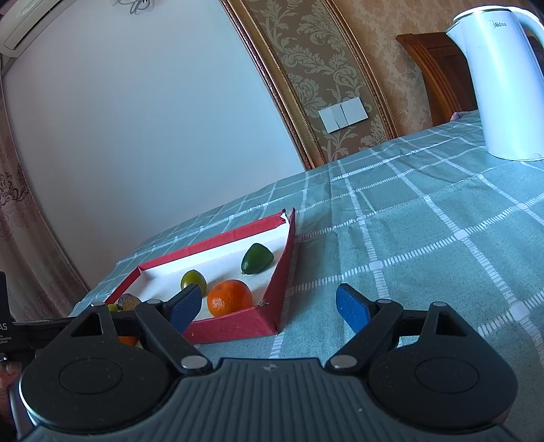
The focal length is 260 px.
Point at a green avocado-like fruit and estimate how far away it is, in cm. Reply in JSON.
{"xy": [257, 257], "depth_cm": 29.4}
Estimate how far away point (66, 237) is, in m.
0.975
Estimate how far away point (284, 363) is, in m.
0.056
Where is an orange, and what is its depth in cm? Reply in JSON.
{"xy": [229, 296], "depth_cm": 22.6}
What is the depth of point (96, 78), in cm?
78.3
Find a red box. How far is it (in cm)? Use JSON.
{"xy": [259, 320], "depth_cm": 19.1}
